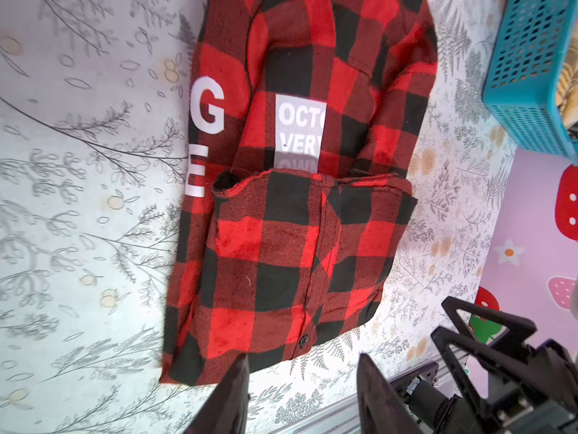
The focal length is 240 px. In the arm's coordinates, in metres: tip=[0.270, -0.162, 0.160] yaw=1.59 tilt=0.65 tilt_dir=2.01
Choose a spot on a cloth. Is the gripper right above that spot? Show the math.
Cloth: pixel (349, 55)
Where the gripper would land: (216, 267)
Offset right in the picture ≈ 0.147 m
Offset up in the picture ≈ 0.174 m
Picture right, in the arm's axes = (cos(yaw), sin(yaw)) = (cos(1.59), sin(1.59)) = (-0.019, 1.000)
Picture up, in the arm's axes = (-sin(yaw), cos(yaw)) = (-1.000, -0.019)
Move = offset right * picture right + offset up * picture up = 0.147 * (-0.019, 1.000) + 0.174 * (-1.000, -0.019) = (-0.177, 0.144) m
New position = tip + move = (0.270, -0.162) + (-0.177, 0.144) = (0.093, -0.018) m
Distance to move = sqrt((-0.177)^2 + 0.144^2) = 0.228 m
Lined up (within 0.02 m)? 0.228 >= 0.02, so no
